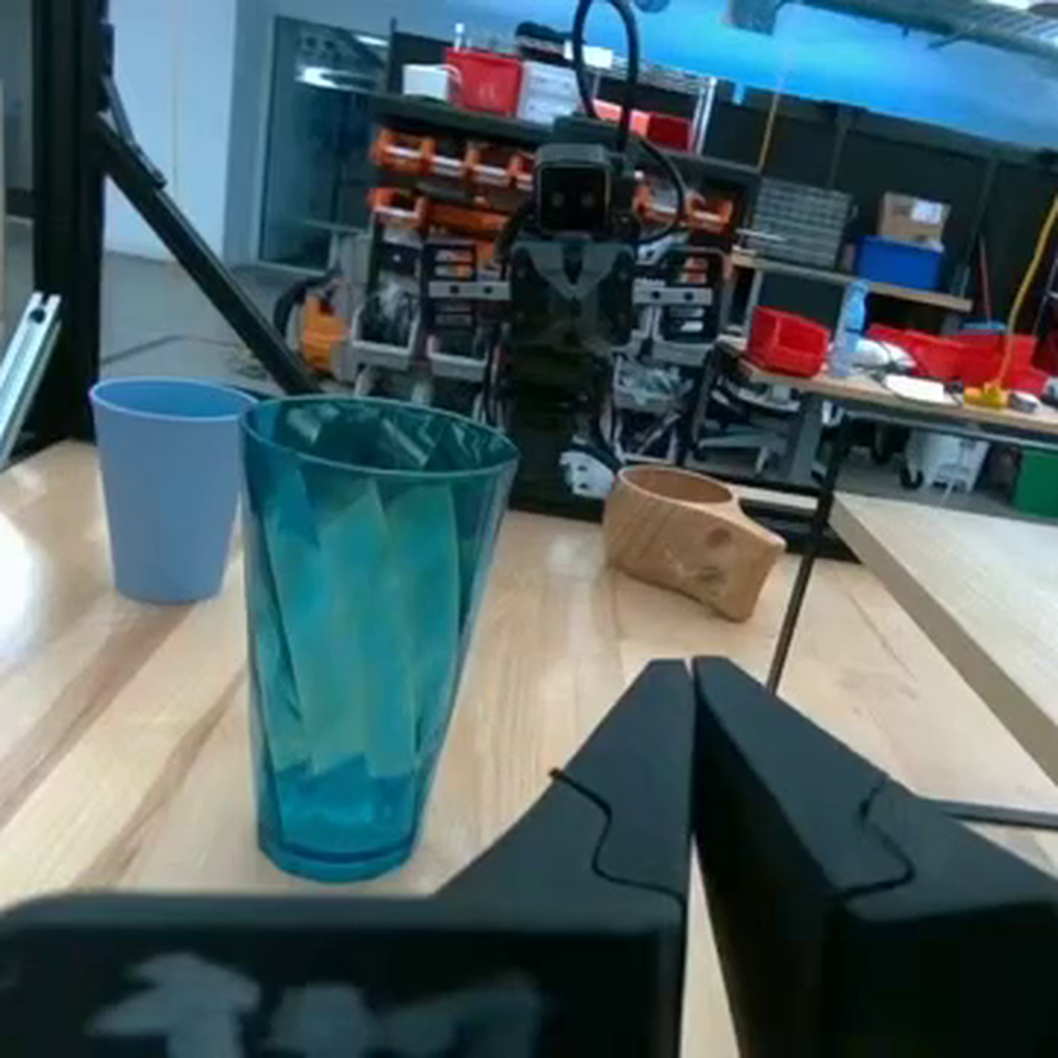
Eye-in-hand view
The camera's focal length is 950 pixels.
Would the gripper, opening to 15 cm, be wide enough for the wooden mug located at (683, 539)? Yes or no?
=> yes
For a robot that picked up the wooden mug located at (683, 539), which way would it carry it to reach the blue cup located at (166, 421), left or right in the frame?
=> left
